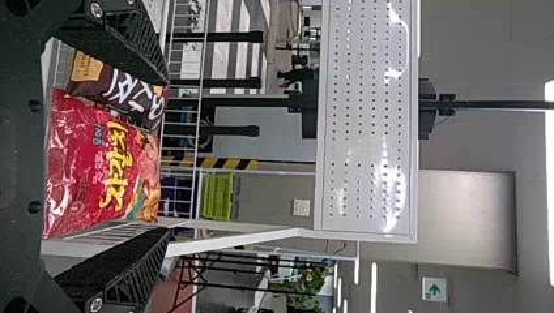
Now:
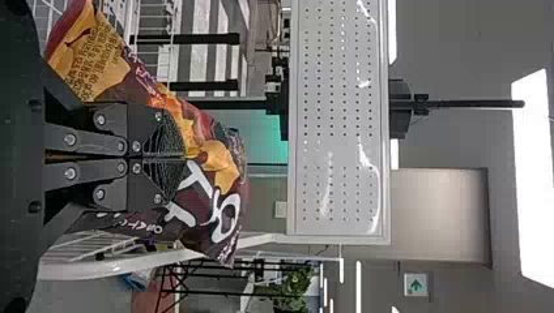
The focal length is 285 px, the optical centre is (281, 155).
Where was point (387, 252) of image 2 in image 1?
[408, 254]
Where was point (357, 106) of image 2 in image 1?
[386, 104]
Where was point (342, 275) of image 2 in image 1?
[357, 276]
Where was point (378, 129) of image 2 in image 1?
[407, 128]
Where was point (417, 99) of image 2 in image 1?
[443, 99]
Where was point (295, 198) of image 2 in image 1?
[323, 194]
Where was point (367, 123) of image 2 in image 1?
[396, 121]
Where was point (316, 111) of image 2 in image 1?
[345, 109]
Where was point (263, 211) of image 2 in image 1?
[280, 209]
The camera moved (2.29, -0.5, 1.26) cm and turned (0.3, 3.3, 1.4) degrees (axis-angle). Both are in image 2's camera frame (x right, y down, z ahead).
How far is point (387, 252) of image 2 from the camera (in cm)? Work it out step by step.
In image 1: (408, 254)
Lens distortion: small
With the camera's turn undone = (408, 254) rotated by (-0.3, -3.3, -1.4) degrees = (391, 250)
Shift in x = 391 - 387 = 4 px, too small to triangulate
Depth ≈ 209.3 cm
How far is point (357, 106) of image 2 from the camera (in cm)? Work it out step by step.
In image 1: (386, 104)
Lens distortion: small
With the camera's turn undone = (386, 104) rotated by (-0.3, -3.3, -1.4) degrees = (366, 104)
Shift in x = 366 - 357 = 9 px, too small to triangulate
Depth ≈ 56.0 cm
